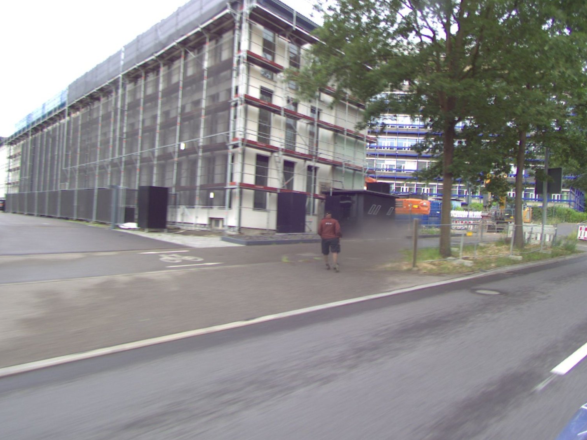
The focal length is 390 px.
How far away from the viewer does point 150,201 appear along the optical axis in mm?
17178

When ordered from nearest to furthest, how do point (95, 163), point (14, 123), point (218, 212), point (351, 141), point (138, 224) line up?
point (138, 224) < point (218, 212) < point (351, 141) < point (95, 163) < point (14, 123)

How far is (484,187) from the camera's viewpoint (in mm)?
21247

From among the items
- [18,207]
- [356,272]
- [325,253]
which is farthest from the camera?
[18,207]

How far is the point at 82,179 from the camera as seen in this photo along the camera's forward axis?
33.2m

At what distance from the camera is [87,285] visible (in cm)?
663

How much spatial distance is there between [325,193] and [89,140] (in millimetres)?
21749

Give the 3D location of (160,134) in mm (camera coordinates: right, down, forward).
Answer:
(-8806, -5428, 25281)

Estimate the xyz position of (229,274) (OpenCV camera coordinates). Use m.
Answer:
(-1.38, 1.13, 8.24)

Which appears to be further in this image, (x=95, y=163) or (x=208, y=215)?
(x=95, y=163)

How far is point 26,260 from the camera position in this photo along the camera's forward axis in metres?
8.51

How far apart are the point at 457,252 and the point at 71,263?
11.6m

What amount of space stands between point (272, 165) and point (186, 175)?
471cm

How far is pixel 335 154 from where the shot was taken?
2360cm

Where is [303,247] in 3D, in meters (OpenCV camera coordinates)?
(0.35, 0.94, 13.53)

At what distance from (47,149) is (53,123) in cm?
463

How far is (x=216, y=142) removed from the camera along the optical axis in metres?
19.1

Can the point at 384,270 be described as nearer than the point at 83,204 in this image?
Yes

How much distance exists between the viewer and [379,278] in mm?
8877

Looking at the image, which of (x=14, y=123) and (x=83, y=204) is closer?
(x=83, y=204)

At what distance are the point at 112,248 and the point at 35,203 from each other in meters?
26.0

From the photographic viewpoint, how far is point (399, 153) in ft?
222

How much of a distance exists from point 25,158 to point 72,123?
1946cm
